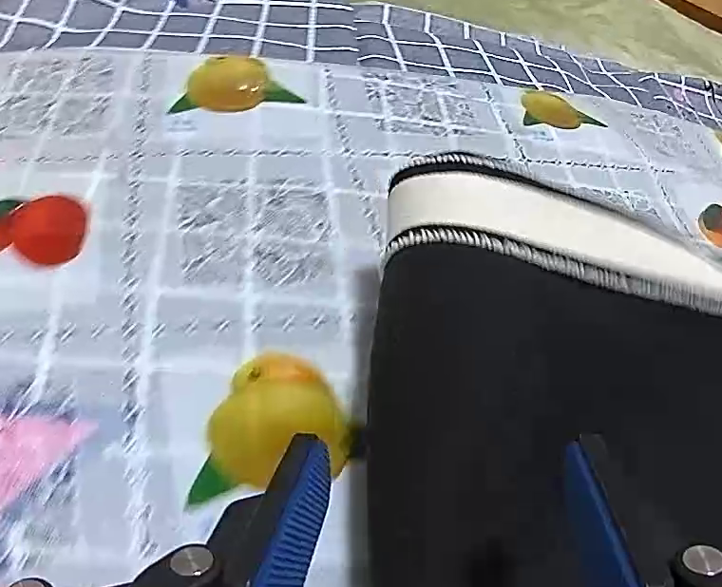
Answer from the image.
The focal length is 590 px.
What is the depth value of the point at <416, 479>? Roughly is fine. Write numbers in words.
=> Eighteen centimetres.
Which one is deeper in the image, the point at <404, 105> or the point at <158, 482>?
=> The point at <404, 105>.
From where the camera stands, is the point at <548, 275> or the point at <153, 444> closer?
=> The point at <153, 444>.
